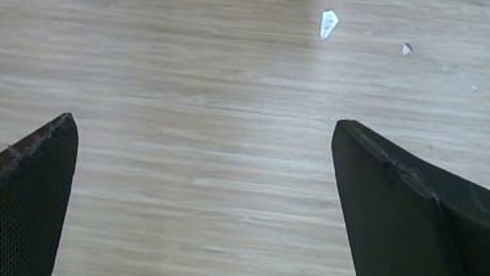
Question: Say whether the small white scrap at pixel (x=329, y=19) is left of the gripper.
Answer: No

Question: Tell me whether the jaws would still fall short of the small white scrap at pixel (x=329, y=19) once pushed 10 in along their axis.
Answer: No

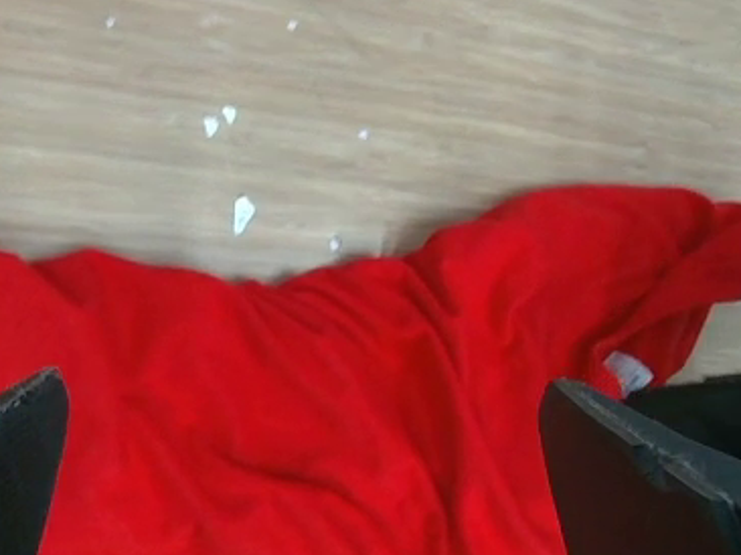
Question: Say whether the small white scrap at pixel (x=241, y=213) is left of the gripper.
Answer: Yes

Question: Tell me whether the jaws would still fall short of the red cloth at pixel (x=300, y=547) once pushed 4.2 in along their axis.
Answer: No

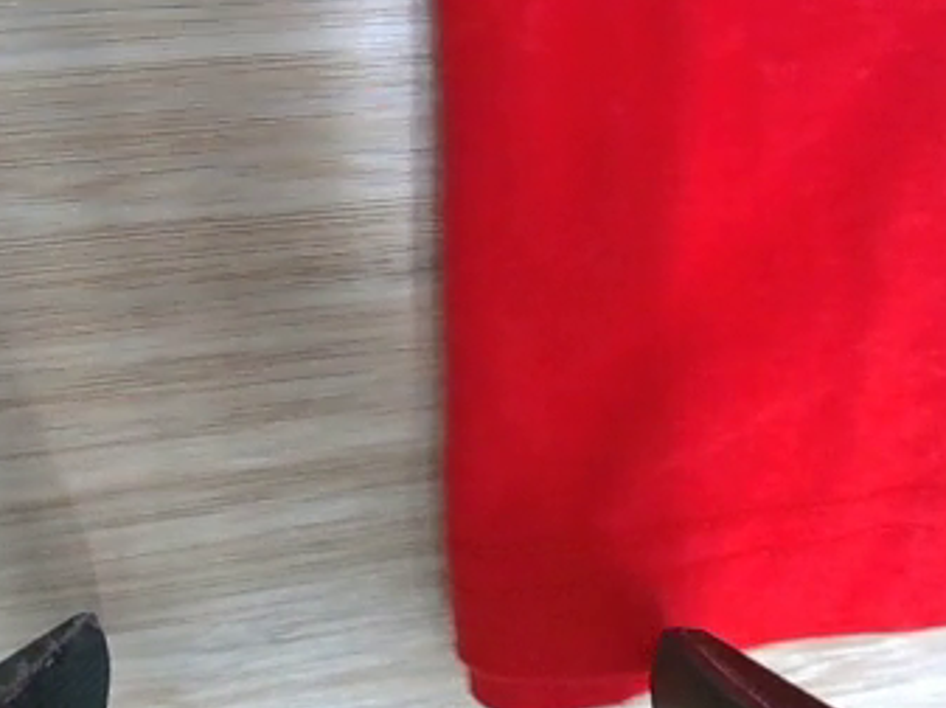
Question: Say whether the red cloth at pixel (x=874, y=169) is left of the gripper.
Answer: No

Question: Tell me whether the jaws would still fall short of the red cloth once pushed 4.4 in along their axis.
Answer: No

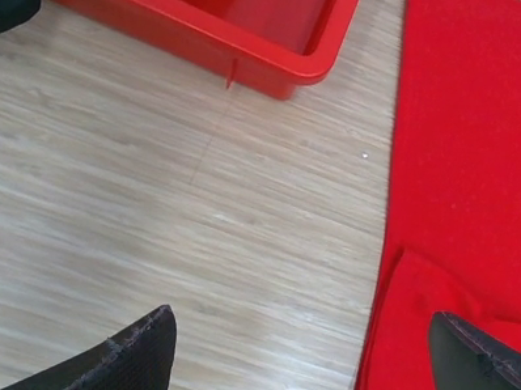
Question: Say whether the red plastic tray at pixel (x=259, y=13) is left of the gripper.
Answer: Yes

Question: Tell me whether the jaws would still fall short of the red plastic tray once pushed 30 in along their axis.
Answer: No

